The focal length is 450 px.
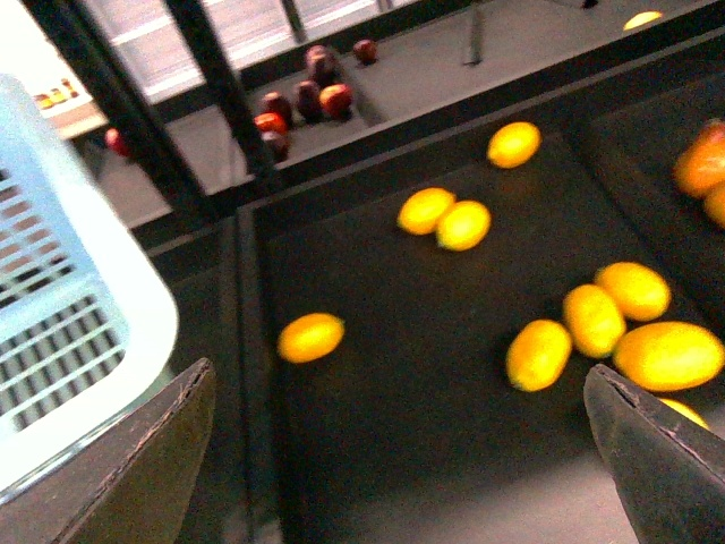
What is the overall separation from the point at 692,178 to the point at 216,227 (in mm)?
715

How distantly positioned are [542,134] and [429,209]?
28.0 cm

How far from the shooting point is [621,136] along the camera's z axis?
2.419 feet

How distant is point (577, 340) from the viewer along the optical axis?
0.497 m

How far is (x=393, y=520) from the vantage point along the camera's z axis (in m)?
0.443

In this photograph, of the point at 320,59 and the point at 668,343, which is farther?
the point at 320,59

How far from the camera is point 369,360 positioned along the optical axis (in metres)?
0.575

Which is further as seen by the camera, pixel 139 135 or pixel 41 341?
pixel 139 135

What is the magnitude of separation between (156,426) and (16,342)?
41.2 cm

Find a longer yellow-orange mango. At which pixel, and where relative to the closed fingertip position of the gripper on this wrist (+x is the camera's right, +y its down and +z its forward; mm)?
(668, 355), offset (287, 52, 330)

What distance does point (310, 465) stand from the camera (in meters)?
0.497

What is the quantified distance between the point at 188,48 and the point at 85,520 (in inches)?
28.66

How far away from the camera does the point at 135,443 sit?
0.235 ft

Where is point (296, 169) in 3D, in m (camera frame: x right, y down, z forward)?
(-0.122, -0.198, 0.824)

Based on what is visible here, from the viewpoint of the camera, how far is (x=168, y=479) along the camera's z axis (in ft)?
0.261

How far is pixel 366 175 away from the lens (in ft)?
2.524

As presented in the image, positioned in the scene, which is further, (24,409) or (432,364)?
(432,364)

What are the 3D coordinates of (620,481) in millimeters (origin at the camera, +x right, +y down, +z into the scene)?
(51, 40, 89)
